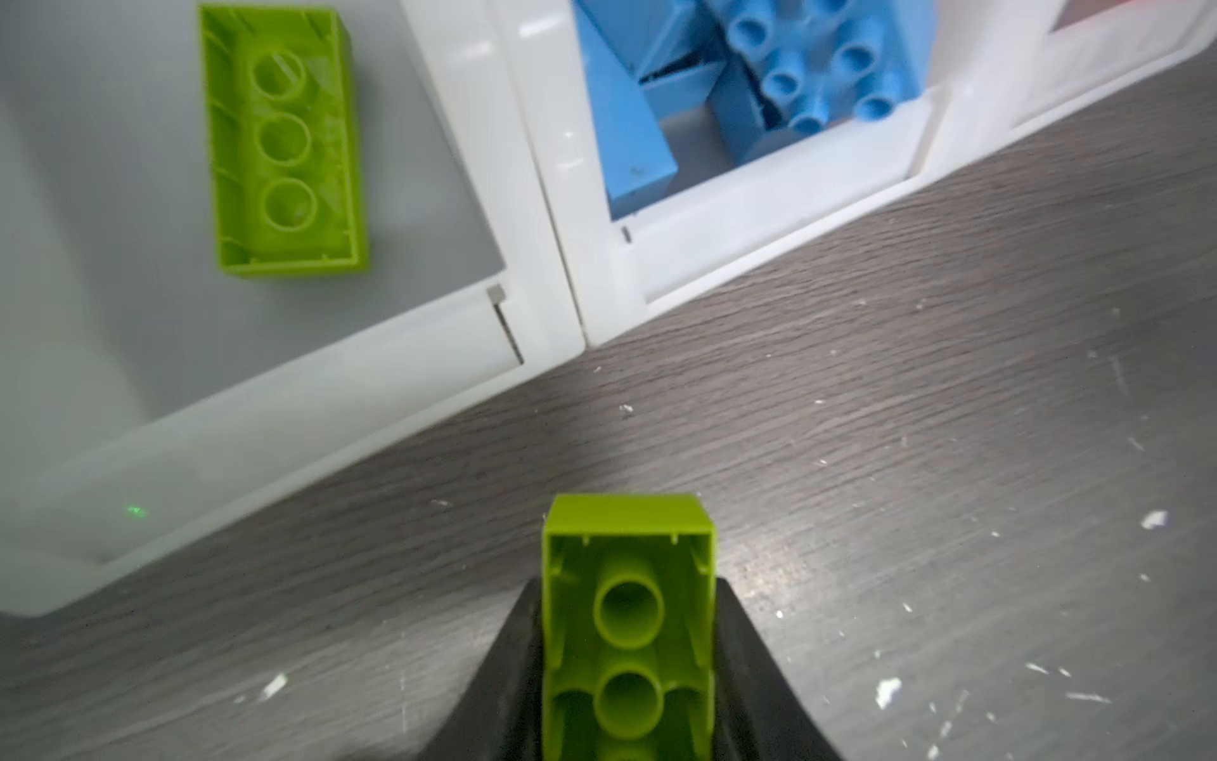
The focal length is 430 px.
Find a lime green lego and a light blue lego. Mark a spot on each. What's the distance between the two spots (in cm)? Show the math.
Lime green lego: at (627, 550), depth: about 8.0 cm
Light blue lego: at (636, 156), depth: about 10.5 cm
Gap in the image plane: about 8.0 cm
Depth gap = 10.5 - 8.0 = 2.5 cm
Total distance = sqrt(gap in the image plane^2 + depth gap^2) = sqrt(8.0^2 + 2.5^2) = 8.4 cm
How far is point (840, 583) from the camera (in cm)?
14.8
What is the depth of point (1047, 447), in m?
0.17
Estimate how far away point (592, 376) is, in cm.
13.6
